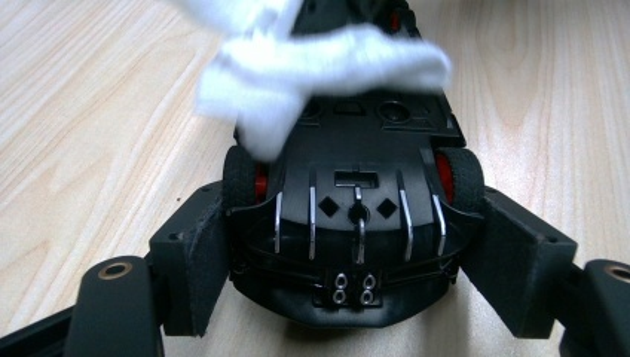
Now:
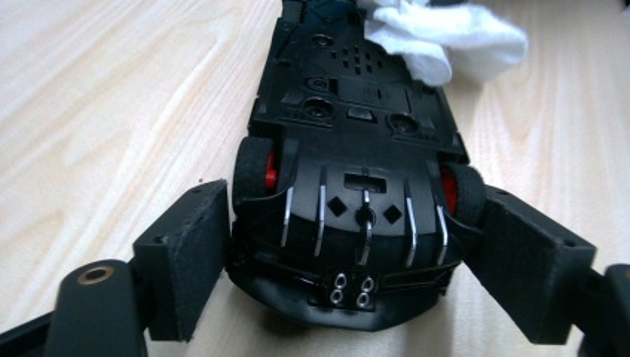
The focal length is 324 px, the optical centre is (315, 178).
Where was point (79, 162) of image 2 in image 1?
[64, 190]
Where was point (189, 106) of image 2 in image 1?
[168, 124]
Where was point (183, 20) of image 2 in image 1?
[163, 36]
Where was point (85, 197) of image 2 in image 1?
[69, 224]
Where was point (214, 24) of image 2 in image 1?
[193, 37]
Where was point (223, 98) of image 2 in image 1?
[201, 113]
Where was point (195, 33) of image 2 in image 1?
[174, 48]
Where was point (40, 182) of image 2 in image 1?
[28, 212]
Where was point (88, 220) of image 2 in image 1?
[71, 248]
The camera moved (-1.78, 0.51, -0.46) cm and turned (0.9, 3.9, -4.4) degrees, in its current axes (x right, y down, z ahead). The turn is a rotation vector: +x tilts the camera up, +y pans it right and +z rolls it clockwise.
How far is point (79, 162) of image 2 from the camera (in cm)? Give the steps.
Match in image 1: (64, 190)
Lens distortion: small
Without the rotation = (64, 190) rotated by (-0.9, -3.9, 4.4) degrees = (26, 175)
Shift in x = 26 − 79 = -53 px
Pixels from centre = 26 − 315 = -289 px
Depth = (focal length × move right − pixels from centre × move ahead) ÷ shift = (324 × (-1.78) − (-289) × (-0.46)) ÷ (-53) = (-576.72 − 132.94) ÷ (-53) = -709.66 ÷ (-53) = 13.4 cm
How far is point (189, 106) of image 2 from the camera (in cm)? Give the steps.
Match in image 1: (168, 124)
Lens distortion: small
Without the rotation = (168, 124) rotated by (-0.9, -3.9, 4.4) degrees = (146, 115)
Shift in x = 146 − 189 = -43 px
Pixels from centre = 146 − 315 = -169 px
Depth = (focal length × move right − pixels from centre × move ahead) ÷ shift = (324 × (-1.78) − (-169) × (-0.46)) ÷ (-43) = (-576.72 − 77.74) ÷ (-43) = -654.46 ÷ (-43) = 15.2 cm
